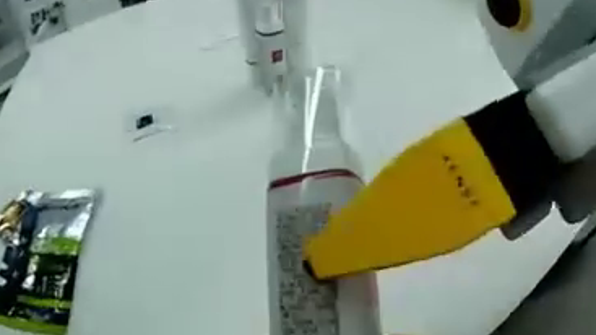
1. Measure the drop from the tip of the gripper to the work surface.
0.096 m
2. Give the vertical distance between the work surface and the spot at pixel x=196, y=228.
0.000 m
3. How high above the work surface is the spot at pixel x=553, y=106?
0.185 m
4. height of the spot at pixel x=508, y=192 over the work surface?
0.170 m
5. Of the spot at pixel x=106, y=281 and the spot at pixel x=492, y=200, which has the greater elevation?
the spot at pixel x=492, y=200
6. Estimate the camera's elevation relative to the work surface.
0.220 m
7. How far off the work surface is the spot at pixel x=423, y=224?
0.162 m
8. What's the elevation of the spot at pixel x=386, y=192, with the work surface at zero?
0.165 m
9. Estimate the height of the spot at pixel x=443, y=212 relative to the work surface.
0.165 m
